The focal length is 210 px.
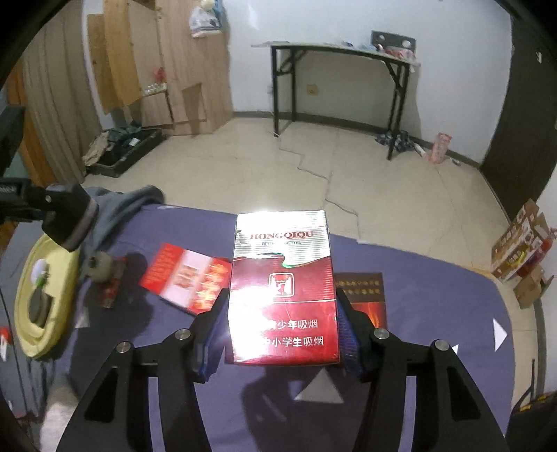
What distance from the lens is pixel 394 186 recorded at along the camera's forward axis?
104.4cm

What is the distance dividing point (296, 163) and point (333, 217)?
0.441 m

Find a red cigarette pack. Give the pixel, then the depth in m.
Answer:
[283,288], 0.100 m

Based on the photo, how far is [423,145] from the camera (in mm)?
1344

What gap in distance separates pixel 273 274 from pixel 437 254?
3.234 feet

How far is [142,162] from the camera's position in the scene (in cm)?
129.7

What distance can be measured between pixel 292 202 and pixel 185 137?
3.836 ft

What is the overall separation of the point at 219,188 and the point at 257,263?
1011 millimetres

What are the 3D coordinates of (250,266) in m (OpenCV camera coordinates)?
(-0.015, 0.014, 0.105)

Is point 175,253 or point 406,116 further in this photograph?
point 406,116

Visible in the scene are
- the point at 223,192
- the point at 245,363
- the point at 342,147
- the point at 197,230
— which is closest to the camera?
the point at 245,363

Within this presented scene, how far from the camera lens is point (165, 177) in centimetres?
114.0

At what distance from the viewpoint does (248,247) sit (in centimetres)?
11.0

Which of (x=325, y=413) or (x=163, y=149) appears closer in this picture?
(x=325, y=413)

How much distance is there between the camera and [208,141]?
1.383 metres

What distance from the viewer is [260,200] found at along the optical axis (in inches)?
38.45

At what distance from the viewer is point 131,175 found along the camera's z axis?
1197 millimetres

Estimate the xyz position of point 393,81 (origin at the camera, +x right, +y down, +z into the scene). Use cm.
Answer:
(80.5, -111.3, 106.5)
